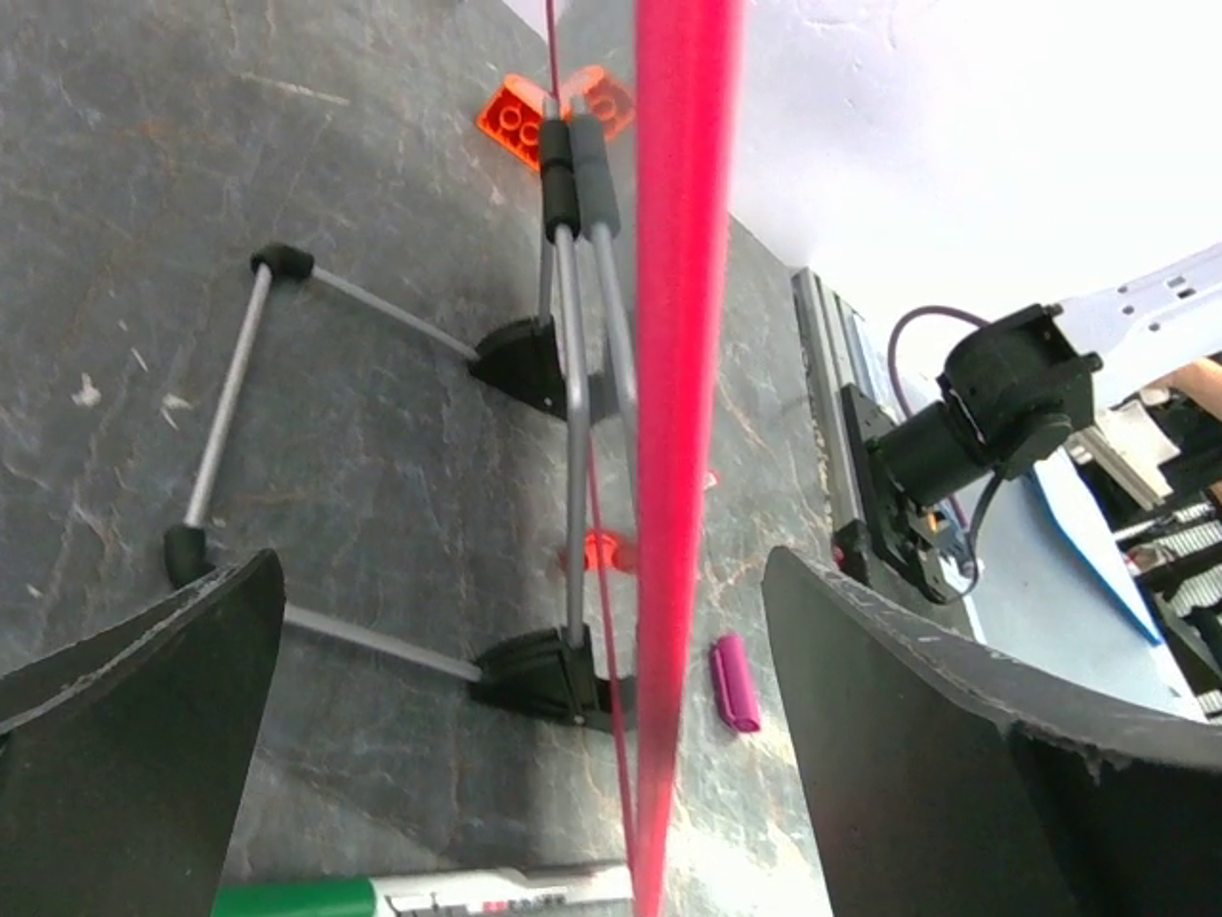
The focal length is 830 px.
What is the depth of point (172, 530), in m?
0.223
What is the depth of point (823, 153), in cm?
77.0
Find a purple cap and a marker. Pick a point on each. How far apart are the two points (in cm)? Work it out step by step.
Purple cap: pixel (732, 673), depth ≈ 34.9 cm
Marker: pixel (501, 883), depth ≈ 22.1 cm
Offset across the image ≈ 9.5 cm
Depth offset = 34.9 - 22.1 = 12.8 cm
Total distance = sqrt(offset across the image^2 + depth offset^2) = sqrt(9.5^2 + 12.8^2) = 15.9 cm
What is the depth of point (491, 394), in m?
0.362
